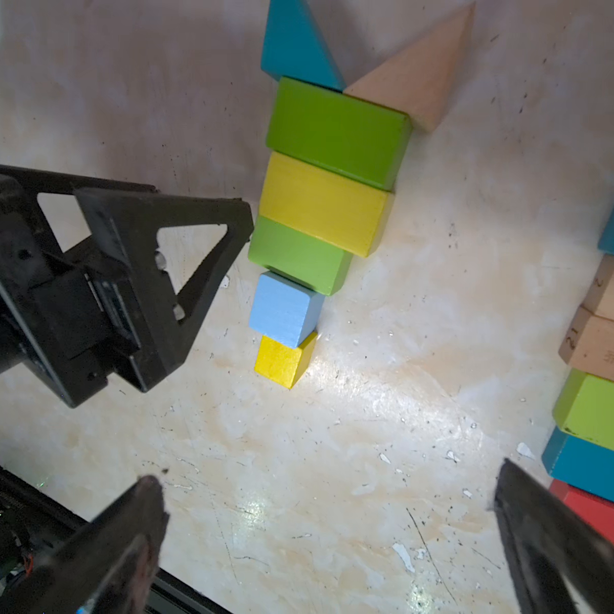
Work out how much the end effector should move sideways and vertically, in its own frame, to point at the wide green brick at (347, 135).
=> right: 0.006 meters; up: 0.079 meters
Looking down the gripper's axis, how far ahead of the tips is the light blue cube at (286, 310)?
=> about 0.096 meters
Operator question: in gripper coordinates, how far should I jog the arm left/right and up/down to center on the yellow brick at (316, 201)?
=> left: 0.008 meters; up: 0.052 meters
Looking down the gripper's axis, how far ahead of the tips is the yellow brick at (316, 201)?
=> about 0.104 meters
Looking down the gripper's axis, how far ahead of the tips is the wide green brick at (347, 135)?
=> about 0.106 meters
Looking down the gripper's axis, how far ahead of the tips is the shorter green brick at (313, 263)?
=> about 0.101 meters
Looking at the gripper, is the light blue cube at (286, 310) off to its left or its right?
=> left
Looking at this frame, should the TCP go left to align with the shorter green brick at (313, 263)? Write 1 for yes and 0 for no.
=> 1
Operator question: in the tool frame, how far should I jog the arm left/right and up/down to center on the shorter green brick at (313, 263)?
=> left: 0.010 meters; up: 0.023 meters
